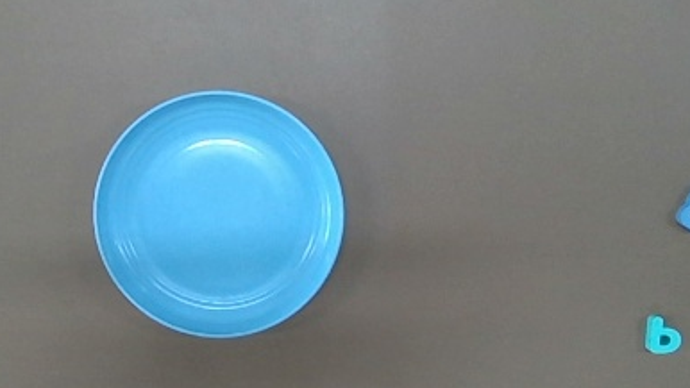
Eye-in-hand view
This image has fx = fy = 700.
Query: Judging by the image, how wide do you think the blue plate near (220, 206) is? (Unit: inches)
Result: around 7.7 in
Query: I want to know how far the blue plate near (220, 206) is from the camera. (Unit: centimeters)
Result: around 56.3 cm
